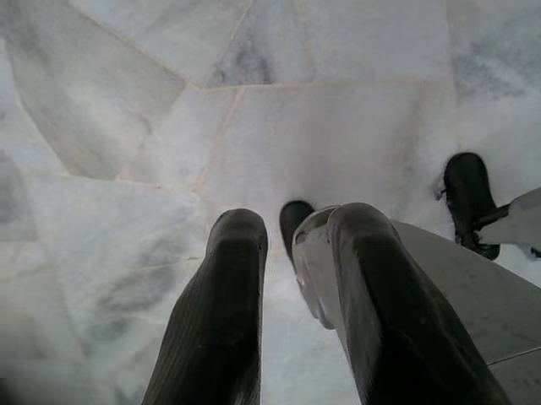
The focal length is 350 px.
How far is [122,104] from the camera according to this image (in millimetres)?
627

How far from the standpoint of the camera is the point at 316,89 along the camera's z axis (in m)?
0.602

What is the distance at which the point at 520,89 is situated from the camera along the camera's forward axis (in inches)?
23.44

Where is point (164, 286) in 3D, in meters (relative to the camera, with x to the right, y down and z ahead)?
(-0.221, 0.170, 0.691)

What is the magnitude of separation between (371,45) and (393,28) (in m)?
0.046

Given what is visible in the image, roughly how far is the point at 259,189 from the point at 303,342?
325mm

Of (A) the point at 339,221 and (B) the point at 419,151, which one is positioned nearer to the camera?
(A) the point at 339,221

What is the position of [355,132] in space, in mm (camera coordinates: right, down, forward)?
(146, -124, 614)

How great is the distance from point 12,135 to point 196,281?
76.8 centimetres

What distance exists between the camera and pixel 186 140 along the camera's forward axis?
630mm

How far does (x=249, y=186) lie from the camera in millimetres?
640

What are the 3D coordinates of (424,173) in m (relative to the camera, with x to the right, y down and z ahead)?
(0.274, -0.052, 0.622)

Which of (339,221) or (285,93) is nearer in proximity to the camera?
(339,221)

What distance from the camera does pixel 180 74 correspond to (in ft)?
2.001

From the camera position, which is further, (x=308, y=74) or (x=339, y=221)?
(x=308, y=74)

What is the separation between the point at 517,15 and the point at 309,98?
0.371 meters

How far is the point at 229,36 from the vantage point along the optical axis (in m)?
0.594

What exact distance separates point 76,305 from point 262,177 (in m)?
0.480

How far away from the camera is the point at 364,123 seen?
2.006 ft

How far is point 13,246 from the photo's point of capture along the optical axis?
69.2 cm

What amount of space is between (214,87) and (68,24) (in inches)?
11.19
